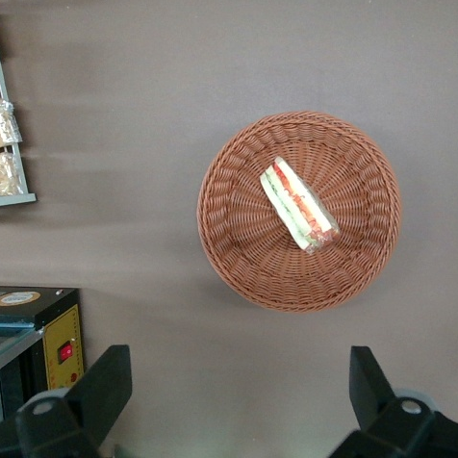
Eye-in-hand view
To retreat from the sandwich, should a gripper at the image's centre head left or right in the picture?
Answer:
Left.
If you push the sandwich sideways from its right side, as seen from the camera, does it move away from the gripper or toward the gripper?
Answer:
Toward the gripper.
